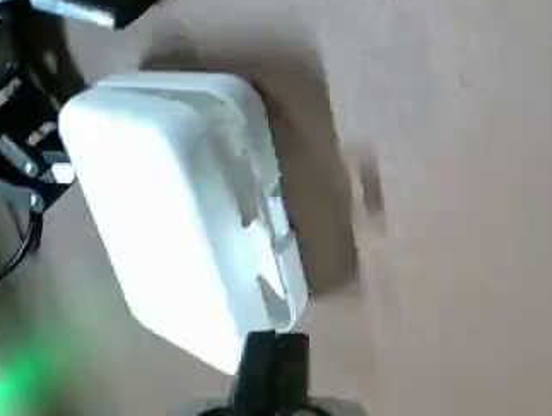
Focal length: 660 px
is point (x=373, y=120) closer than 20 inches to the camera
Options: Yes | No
Yes
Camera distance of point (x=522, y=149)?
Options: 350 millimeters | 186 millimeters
186 millimeters
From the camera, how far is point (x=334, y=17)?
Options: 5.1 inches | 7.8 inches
7.8 inches
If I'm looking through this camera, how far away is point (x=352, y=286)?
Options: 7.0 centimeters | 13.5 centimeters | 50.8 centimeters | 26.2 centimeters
26.2 centimeters
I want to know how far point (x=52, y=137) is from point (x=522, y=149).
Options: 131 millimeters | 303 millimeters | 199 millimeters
199 millimeters
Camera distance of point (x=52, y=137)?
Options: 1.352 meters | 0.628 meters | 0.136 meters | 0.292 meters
0.292 meters
